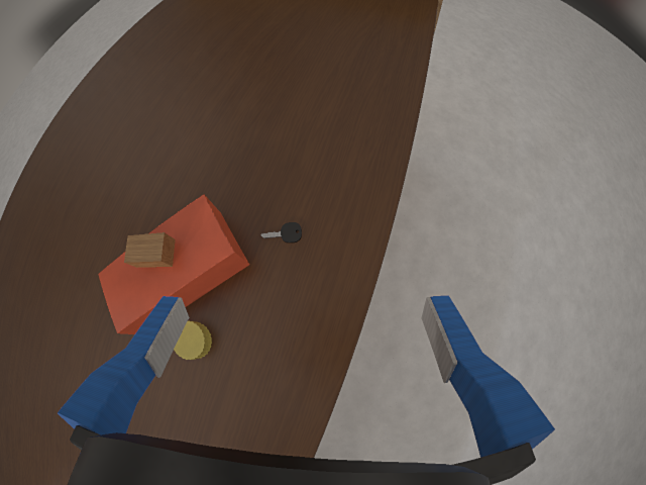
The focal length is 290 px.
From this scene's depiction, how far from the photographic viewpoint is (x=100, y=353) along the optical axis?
27.8 cm

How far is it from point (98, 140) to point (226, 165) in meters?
0.296

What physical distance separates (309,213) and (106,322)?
0.301 m

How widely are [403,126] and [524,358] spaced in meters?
0.984

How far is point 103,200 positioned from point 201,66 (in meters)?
0.289

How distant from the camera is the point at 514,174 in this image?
104.9cm

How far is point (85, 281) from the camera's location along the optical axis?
1.010 feet

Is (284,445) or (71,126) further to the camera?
(71,126)

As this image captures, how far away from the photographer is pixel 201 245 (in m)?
0.261

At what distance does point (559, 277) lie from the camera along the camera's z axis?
35.58 inches

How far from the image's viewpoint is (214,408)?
0.851 feet

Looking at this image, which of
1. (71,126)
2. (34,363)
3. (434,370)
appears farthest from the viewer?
(434,370)

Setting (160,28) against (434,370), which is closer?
(160,28)

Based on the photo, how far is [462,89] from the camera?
120.5cm

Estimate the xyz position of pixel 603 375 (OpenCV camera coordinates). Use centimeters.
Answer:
(126.0, 59.6, 75.0)

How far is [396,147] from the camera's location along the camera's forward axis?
345 mm

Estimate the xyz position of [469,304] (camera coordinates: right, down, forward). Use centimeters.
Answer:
(51.4, 21.7, 90.1)
